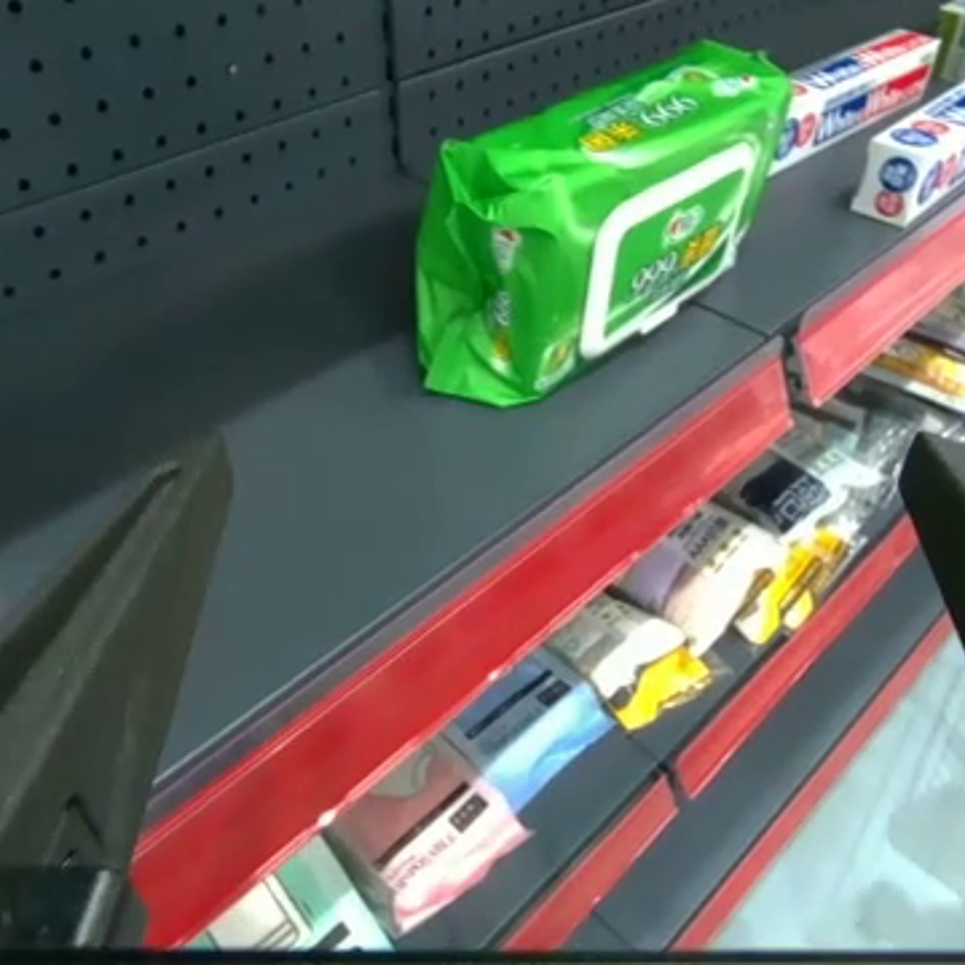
### What does the green wipes pack at 588,215 measure across in millimeters?
108

